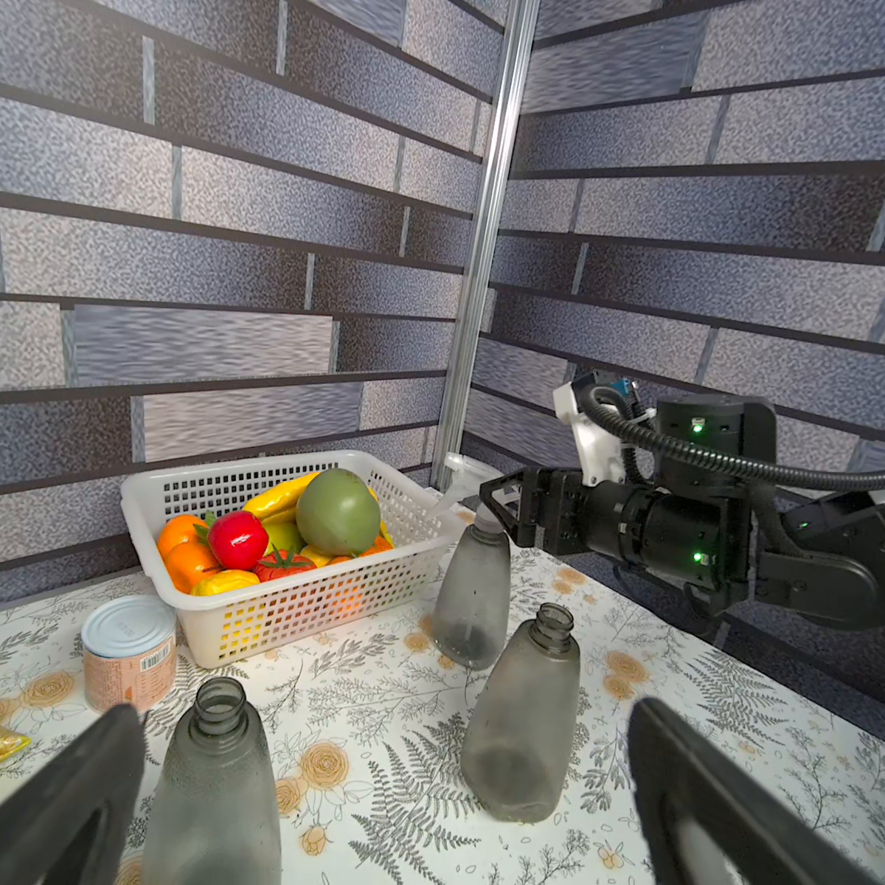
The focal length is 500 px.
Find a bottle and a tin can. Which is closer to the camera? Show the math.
Bottle: pixel (516, 751), depth ≈ 37.6 cm
Tin can: pixel (128, 631), depth ≈ 42.8 cm
Comparison: 37.6 < 42.8
Closer to the camera: bottle
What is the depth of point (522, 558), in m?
0.756
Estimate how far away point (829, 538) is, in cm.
29.1
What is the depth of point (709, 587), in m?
0.325
